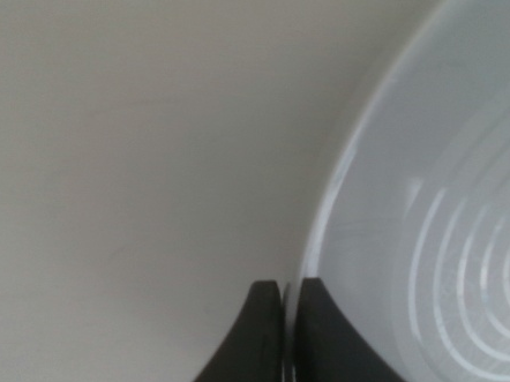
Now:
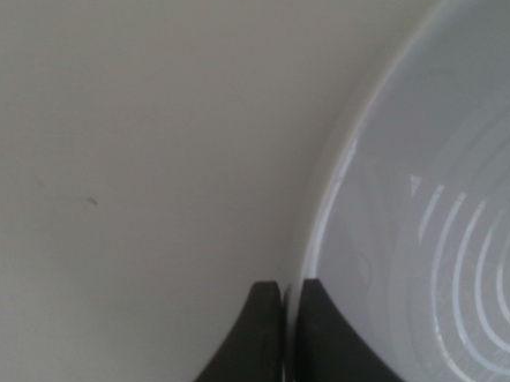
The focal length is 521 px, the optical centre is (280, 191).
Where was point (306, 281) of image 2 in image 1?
on the gripper
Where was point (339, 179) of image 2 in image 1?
moved
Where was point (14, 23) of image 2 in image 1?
out of view
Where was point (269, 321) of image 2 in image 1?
on the gripper
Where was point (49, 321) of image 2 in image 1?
out of view
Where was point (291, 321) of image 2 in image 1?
on the gripper
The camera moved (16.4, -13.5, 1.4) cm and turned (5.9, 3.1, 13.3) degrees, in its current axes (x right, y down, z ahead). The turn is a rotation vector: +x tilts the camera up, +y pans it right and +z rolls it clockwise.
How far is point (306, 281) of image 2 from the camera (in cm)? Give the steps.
In image 1: it moves with the camera, so can't triangulate
Depth ≈ 11.6 cm
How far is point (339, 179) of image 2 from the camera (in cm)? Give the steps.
In image 1: it moved, so can't triangulate
Depth ≈ 12.3 cm
